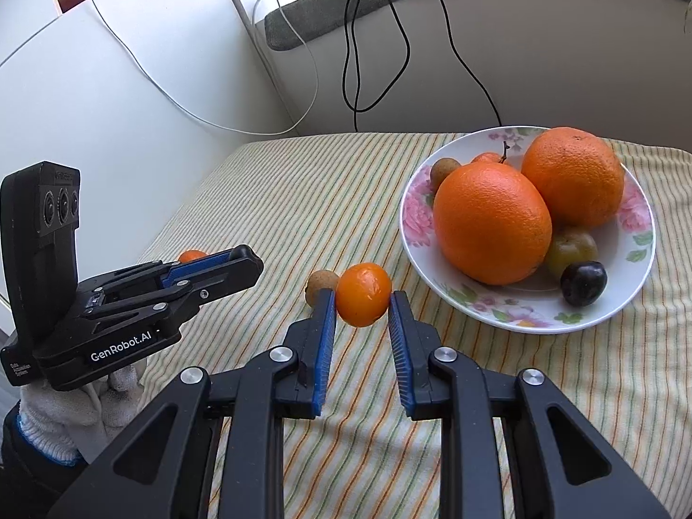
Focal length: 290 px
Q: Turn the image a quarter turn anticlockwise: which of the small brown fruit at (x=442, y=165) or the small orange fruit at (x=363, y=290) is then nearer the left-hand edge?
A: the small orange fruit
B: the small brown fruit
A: B
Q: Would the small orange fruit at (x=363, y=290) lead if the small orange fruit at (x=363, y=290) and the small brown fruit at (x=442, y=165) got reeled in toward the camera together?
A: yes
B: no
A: A
